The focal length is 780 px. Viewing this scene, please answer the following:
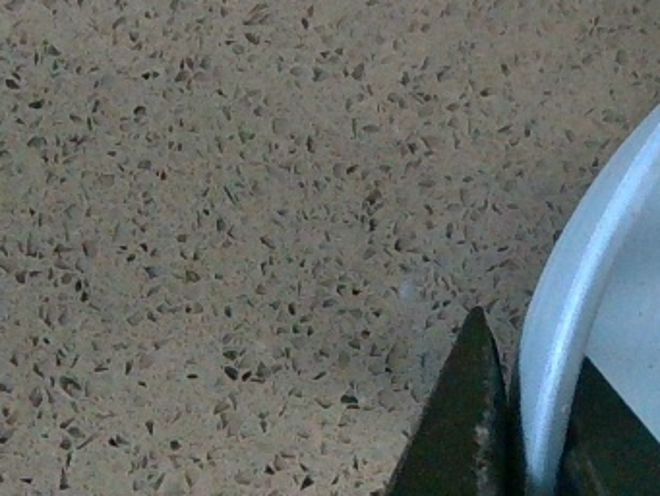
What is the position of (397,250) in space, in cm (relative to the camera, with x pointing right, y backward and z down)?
(1.4, -15.4, 0.0)

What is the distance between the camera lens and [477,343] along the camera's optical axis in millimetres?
90

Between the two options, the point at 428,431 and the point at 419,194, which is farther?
the point at 419,194

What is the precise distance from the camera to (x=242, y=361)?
150mm

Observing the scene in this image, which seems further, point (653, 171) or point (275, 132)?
point (275, 132)

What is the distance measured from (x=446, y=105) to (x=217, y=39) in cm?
4.8

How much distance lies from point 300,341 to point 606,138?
77mm

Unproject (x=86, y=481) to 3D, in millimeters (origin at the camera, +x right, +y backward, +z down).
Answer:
(-42, -147, 41)

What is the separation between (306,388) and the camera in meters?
0.151

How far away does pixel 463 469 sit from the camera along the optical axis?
71 millimetres

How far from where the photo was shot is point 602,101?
0.524 ft

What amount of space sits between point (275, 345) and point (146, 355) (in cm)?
2.3

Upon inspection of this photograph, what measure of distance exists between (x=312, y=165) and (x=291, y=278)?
2.2 centimetres

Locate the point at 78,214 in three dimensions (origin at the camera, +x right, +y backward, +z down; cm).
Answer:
(-4.6, -15.0, -0.7)

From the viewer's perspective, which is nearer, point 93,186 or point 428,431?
point 428,431

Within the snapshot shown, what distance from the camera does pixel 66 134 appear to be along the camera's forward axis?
152 millimetres

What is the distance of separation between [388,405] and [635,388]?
4.8cm

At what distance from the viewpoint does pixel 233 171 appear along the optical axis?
6.03 inches

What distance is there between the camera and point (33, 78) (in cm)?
15.2

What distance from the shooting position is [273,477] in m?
0.149

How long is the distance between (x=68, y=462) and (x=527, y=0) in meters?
0.128
